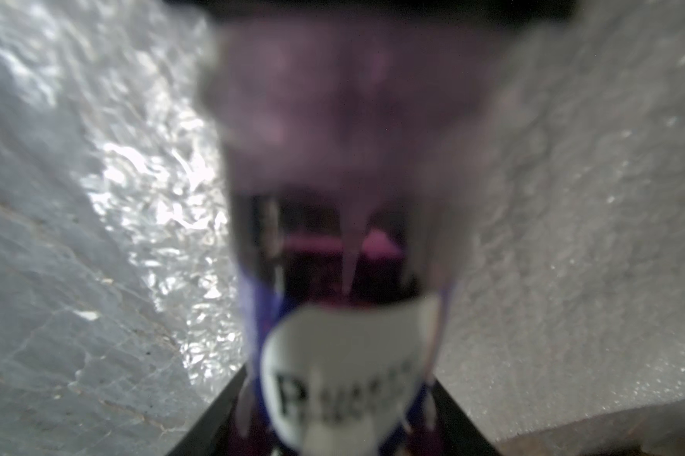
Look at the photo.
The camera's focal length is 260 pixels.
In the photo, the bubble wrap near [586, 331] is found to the right of the gripper.
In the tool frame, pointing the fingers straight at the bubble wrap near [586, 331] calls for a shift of 0.132m to the right and 0.023m down.
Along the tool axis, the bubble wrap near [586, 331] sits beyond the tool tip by 0.040m.
